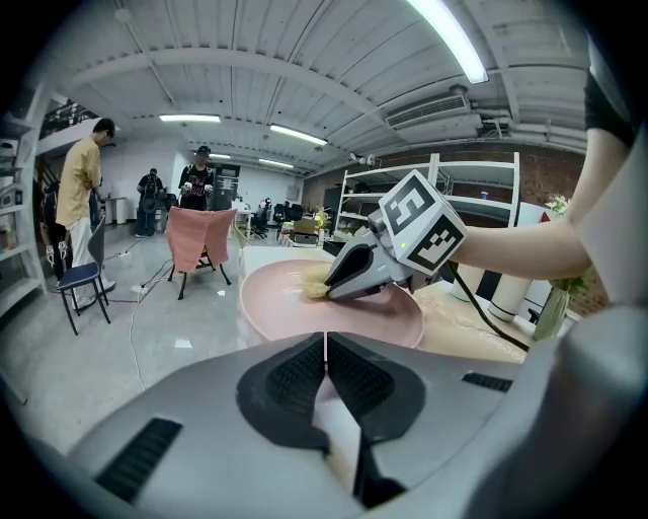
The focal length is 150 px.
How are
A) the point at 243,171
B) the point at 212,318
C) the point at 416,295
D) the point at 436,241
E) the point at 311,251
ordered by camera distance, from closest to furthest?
the point at 436,241 → the point at 416,295 → the point at 311,251 → the point at 212,318 → the point at 243,171

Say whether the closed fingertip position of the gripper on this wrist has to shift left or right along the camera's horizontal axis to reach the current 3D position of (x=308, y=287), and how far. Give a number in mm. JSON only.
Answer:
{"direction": "left", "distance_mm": 32}

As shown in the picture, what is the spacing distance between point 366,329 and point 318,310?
0.230 ft

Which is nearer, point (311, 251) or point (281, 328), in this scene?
point (281, 328)

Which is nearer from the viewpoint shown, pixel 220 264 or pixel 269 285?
pixel 269 285

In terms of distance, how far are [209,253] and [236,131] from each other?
4.063 m

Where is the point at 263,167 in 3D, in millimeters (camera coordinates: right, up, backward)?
(-2160, 3207, -4813)

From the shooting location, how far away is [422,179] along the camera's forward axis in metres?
0.127

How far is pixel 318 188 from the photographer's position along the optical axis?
4.971m

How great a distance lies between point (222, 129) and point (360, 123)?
3.581 meters

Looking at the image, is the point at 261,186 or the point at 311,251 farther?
the point at 261,186

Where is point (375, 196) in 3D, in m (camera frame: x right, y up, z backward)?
(0.884, 1.062, -2.478)

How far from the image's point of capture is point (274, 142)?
3827 mm

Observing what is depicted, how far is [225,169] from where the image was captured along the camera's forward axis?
14.880ft

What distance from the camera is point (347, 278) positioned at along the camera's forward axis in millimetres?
213

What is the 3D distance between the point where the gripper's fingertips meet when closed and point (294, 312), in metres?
0.102

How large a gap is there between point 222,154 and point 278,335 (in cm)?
620.0

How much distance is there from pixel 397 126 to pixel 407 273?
117.39 inches

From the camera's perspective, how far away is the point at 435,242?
4.92 inches

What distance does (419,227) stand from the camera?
0.119 metres

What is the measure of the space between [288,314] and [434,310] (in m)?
0.280

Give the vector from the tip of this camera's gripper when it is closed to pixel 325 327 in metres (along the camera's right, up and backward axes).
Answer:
(-0.006, -0.033, -0.067)

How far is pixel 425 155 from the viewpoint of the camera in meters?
2.046

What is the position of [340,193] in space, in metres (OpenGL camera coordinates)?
(0.427, 1.659, -3.762)

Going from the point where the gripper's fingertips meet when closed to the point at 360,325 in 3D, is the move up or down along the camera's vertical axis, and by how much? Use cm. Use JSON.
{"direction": "down", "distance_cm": 3.7}

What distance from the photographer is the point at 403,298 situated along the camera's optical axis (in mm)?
232

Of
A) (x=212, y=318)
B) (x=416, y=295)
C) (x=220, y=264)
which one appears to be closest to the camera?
(x=416, y=295)
